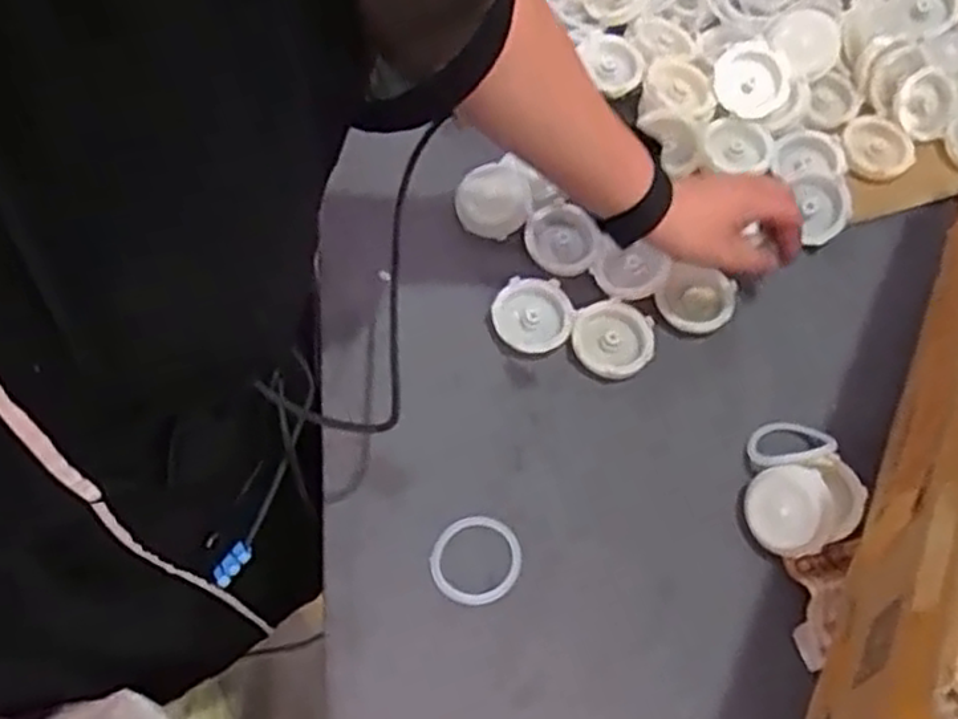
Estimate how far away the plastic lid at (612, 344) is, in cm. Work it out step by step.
Opposite edges: (570, 339), (655, 339)
Actual size ≈ 6.2 cm
Size in the image = 655 - 570 = 85 px
Focal length ≈ 900 px
Distance from the camera = focal length * actual size / size in the image = 900 * 6.2 / 85 = 65.6 cm
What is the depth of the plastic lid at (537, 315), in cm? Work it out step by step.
Opposite edges: (489, 312), (575, 312)
Actual size ≈ 6.4 cm
Size in the image = 575 - 489 = 86 px
Distance from the camera = focal length * actual size / size in the image = 900 * 6.4 / 86 = 67.0 cm
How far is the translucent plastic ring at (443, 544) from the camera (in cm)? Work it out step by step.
Opposite edges: (429, 561), (522, 561)
Actual size ≈ 6.2 cm
Size in the image = 522 - 429 = 93 px
Distance from the camera = focal length * actual size / size in the image = 900 * 6.2 / 93 = 60.0 cm
